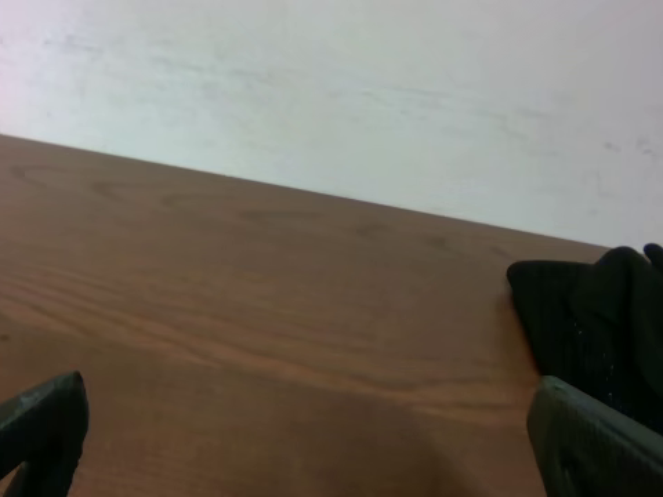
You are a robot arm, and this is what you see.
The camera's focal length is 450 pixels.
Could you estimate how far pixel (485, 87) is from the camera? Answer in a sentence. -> It's roughly 53.8 centimeters from the lens.
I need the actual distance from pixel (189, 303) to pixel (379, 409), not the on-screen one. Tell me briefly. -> Around 18.0 centimeters, point to point.
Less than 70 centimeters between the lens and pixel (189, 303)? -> Yes
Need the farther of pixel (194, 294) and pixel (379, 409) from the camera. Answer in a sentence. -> Pixel (194, 294) is further away.
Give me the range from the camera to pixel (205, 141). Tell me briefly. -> Depth: 60.8 centimeters.
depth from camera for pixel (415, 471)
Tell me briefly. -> Roughly 27.9 centimeters.
